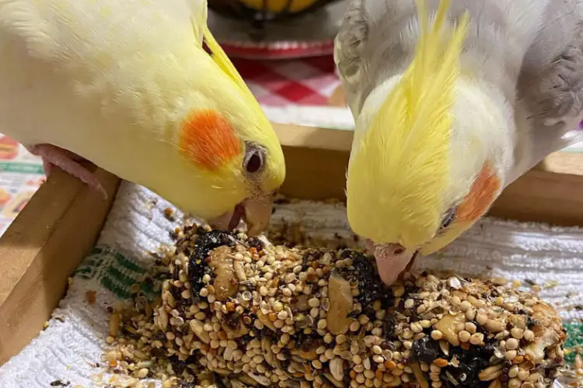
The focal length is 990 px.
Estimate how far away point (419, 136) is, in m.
0.21
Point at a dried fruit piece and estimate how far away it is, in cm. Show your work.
Position in the image: (339, 305)
Edge pixels: (339, 275), (339, 334)
Size in the image = 334 − 275 = 59 px
Real size ≈ 1.3 cm
Depth = focal length × real size ÷ size in the image = 990 × 1.3 ÷ 59 = 21.8 cm
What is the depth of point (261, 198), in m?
0.26
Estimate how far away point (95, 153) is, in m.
0.26
